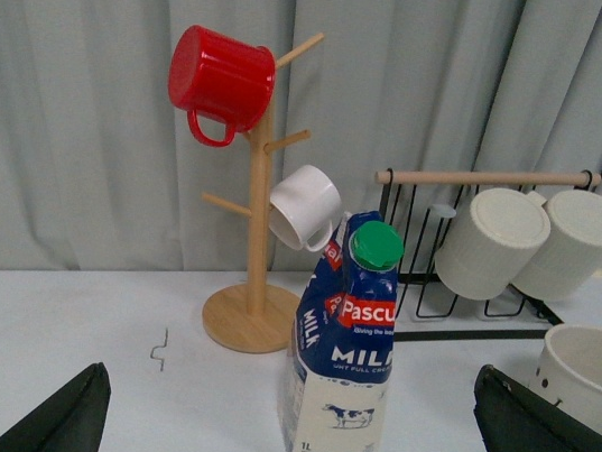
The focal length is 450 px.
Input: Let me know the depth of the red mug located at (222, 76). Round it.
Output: 0.35 m.
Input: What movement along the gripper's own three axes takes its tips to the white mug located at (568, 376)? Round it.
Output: 0.24 m to the right; 0.17 m down; 0.18 m forward.
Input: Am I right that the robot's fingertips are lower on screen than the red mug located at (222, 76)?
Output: Yes.
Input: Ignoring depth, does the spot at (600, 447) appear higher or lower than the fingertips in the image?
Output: Lower.
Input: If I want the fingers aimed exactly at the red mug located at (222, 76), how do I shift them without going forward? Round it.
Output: 0.02 m to the left; 0.03 m up.
